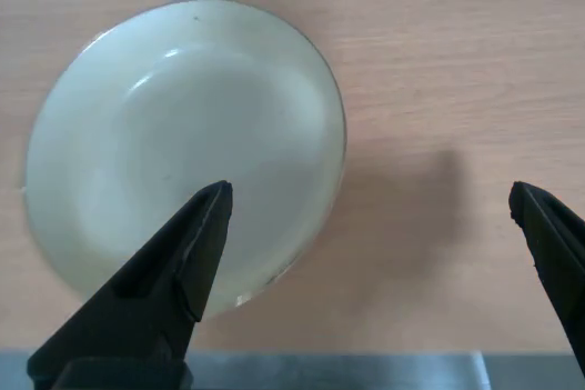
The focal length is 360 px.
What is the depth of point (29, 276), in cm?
17.3
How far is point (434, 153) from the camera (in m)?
0.178
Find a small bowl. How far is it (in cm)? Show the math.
Location: (182, 156)
Endpoints: (31, 135), (342, 175)
Size in the image = √((342 - 31)² + (175 - 135)²) = 314 px
Actual size ≈ 15.6 cm
Depth = focal length × actual size / size in the image = 360 × 15.6 / 314 = 17.9 cm
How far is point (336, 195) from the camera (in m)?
0.174
